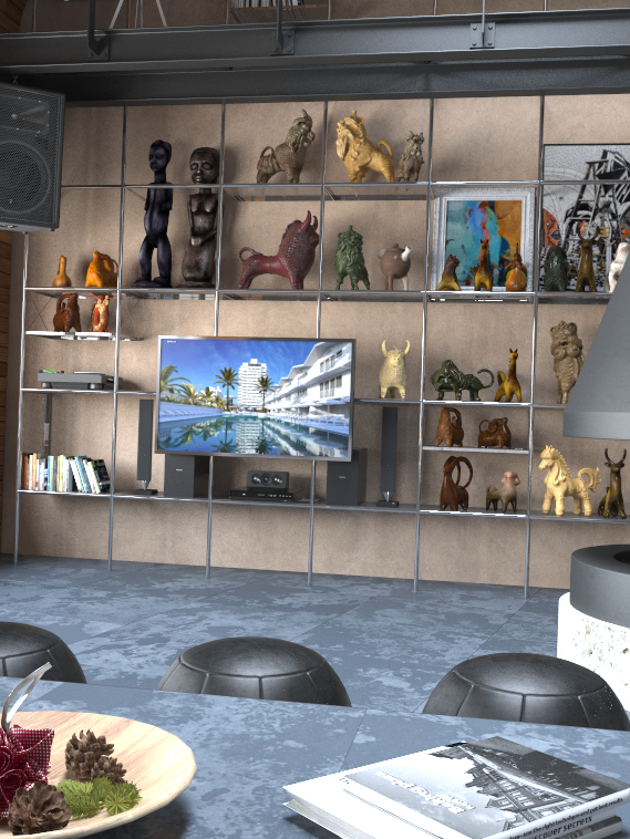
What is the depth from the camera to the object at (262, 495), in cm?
543.6
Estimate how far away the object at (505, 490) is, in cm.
516.4
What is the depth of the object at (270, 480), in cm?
543.2
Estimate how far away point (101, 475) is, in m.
5.530
